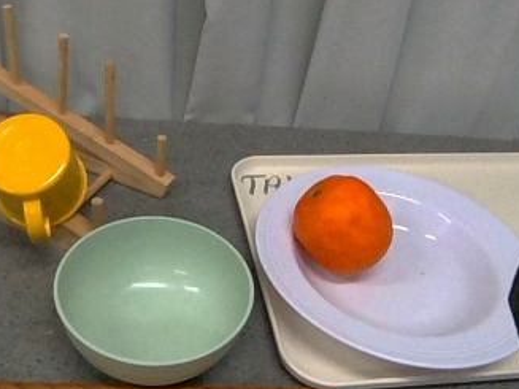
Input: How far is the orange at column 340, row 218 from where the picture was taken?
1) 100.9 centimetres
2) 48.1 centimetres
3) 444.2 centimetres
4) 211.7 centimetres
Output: 2)
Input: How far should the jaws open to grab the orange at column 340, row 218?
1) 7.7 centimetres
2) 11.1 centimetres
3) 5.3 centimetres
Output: 1)
